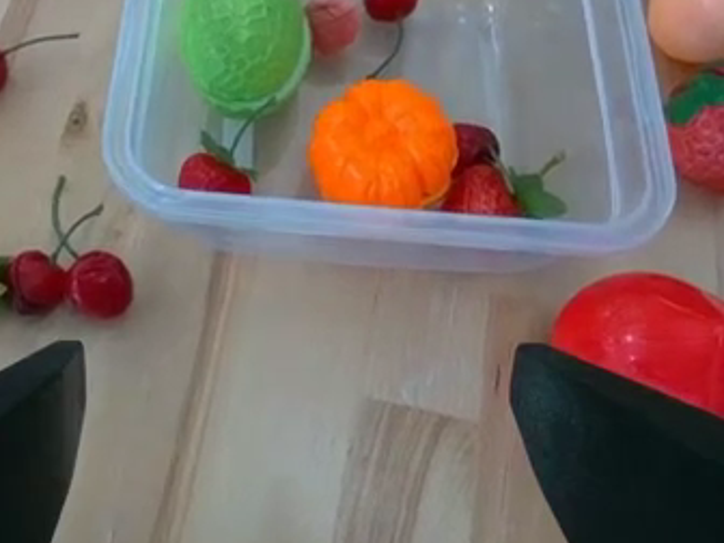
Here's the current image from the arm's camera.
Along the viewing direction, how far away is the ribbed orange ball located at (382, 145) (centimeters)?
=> 24.1 centimeters
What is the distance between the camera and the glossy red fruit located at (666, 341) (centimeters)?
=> 22.3 centimeters
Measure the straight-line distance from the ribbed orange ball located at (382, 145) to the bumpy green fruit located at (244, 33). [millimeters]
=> 62 millimeters
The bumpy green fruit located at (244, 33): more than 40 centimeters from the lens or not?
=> no
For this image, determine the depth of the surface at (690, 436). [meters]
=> 0.081 meters
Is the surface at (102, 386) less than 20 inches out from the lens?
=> yes
